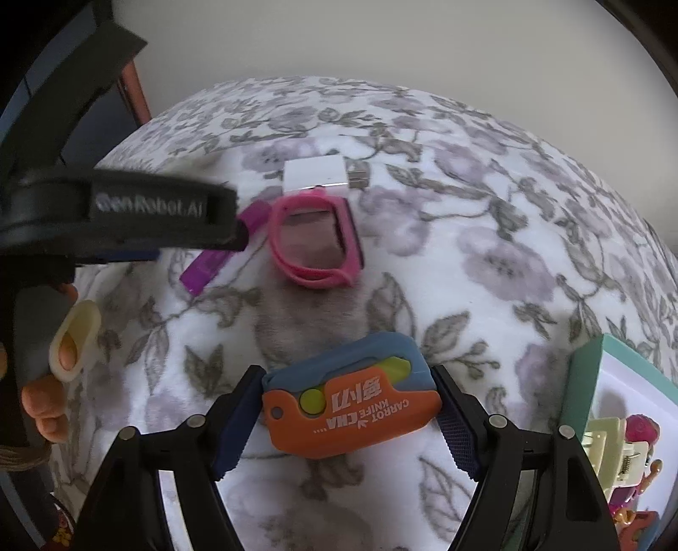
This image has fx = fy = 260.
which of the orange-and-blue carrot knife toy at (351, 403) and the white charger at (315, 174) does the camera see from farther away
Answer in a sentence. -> Depth comparison of the orange-and-blue carrot knife toy at (351, 403) and the white charger at (315, 174): the farther is the white charger.
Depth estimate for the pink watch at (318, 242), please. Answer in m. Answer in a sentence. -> The pink watch at (318, 242) lies at roughly 0.158 meters from the camera.
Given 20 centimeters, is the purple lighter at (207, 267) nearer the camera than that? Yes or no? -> Yes.
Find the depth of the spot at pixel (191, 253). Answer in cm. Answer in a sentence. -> The distance between the lens and the spot at pixel (191, 253) is 16.2 centimeters.
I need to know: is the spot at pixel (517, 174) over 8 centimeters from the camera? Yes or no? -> Yes.
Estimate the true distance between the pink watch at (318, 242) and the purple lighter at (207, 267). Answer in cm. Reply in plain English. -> Straight-line distance, the pink watch at (318, 242) to the purple lighter at (207, 267): 7.0 centimeters.
